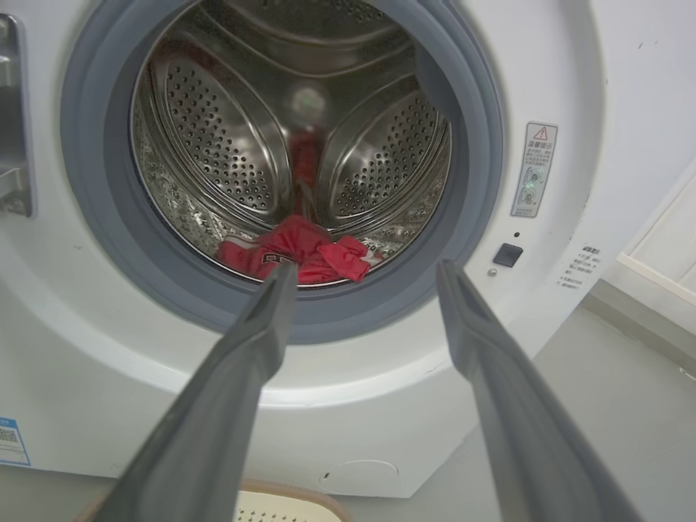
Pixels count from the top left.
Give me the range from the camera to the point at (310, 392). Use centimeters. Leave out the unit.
42.4
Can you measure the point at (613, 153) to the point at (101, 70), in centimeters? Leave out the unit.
37.8
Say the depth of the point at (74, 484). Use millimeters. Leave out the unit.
487
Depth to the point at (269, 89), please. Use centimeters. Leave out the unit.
60.0
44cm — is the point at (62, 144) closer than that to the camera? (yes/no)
yes
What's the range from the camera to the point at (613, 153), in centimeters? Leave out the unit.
26.6
